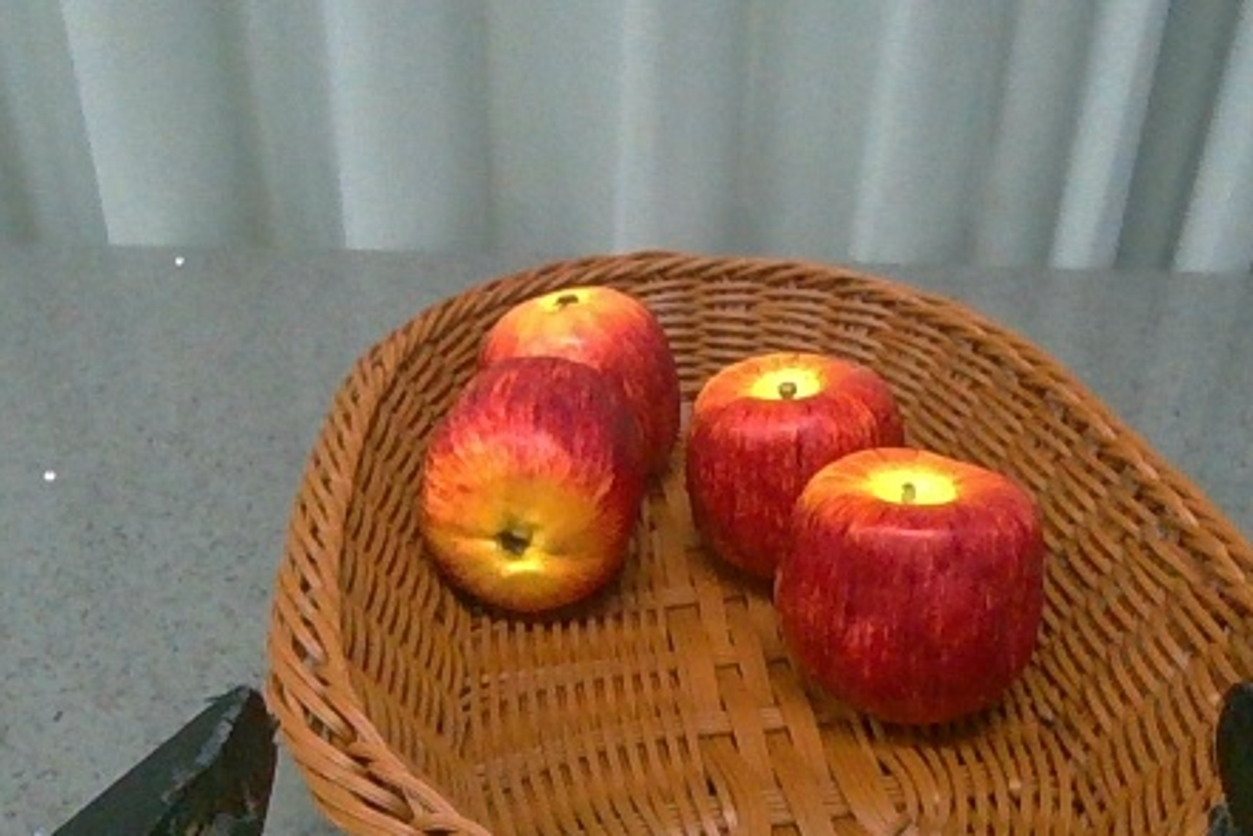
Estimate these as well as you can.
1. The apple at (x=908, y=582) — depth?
27.4 centimetres
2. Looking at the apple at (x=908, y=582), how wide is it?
6.6 centimetres
